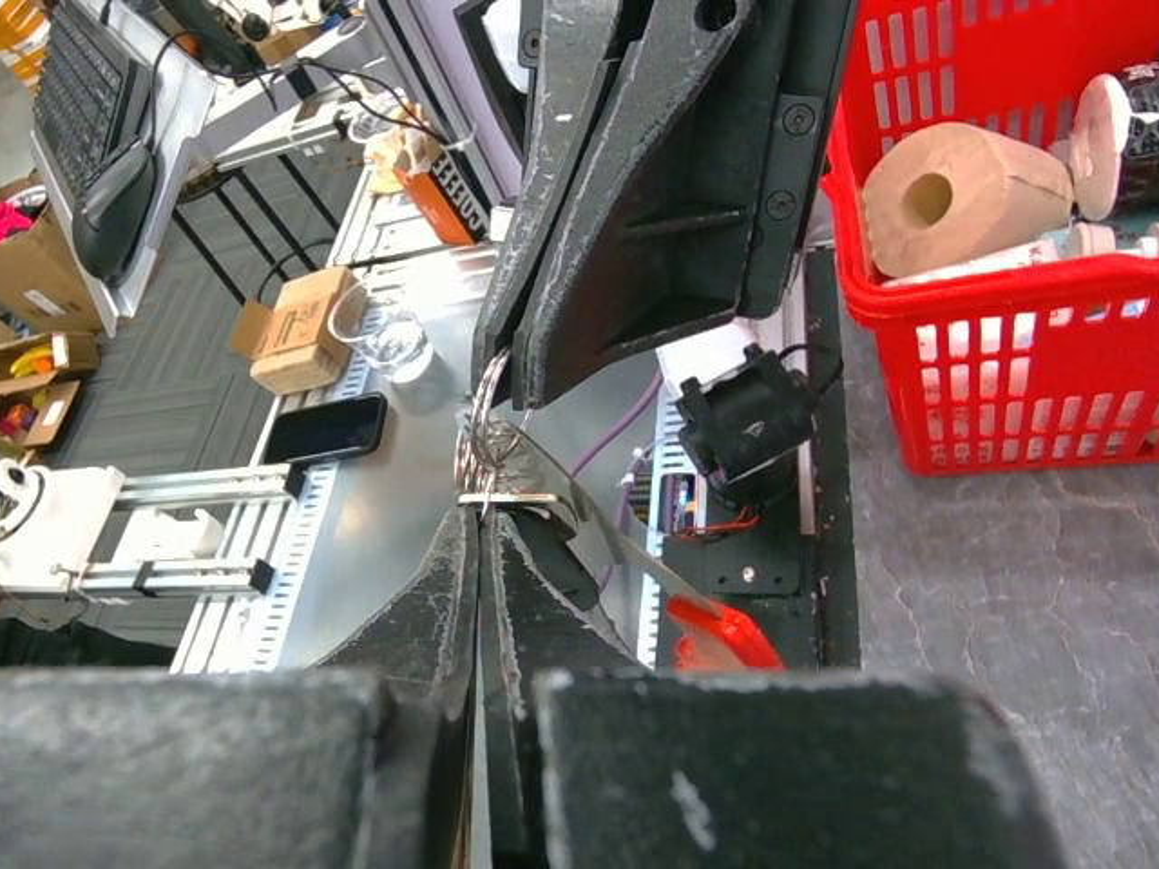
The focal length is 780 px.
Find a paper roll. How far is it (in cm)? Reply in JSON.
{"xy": [969, 190], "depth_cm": 55.0}
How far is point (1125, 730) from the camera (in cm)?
45.3
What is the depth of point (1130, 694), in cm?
46.1
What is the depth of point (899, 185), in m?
0.594
